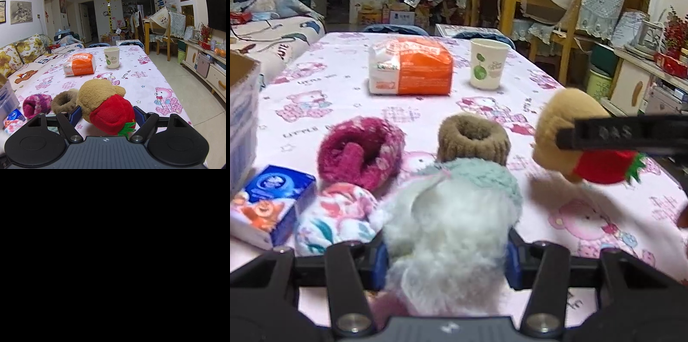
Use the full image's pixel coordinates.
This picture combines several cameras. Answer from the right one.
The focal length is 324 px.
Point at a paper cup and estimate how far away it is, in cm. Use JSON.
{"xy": [487, 62], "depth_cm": 50.8}
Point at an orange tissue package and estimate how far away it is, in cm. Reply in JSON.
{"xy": [409, 65], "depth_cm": 44.5}
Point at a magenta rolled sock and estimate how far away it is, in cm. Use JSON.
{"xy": [360, 152], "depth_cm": 24.6}
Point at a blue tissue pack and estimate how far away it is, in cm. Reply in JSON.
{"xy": [269, 200], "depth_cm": 20.1}
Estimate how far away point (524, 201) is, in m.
0.28
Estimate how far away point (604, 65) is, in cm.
174.0
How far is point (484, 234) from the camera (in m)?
0.11
